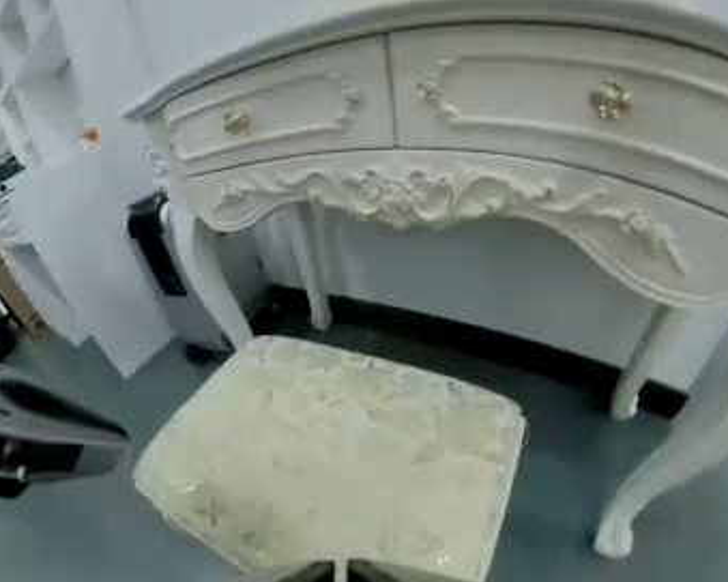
- Depth reading at the point at (574, 409) (centimeters)? Just the number.
= 71.6
- Where along the depth axis is the point at (557, 215), counting from the camera (centimeters)? Just the number.
= 30.0
- Would the point at (86, 383) be farther from the viewpoint than the point at (527, 207)?
= Yes.
- depth of the point at (357, 340)
(in centimeters) Just the number.
= 103.8
- The point at (263, 396) vs the point at (552, 529): is the first one farther from the camera?
= No.
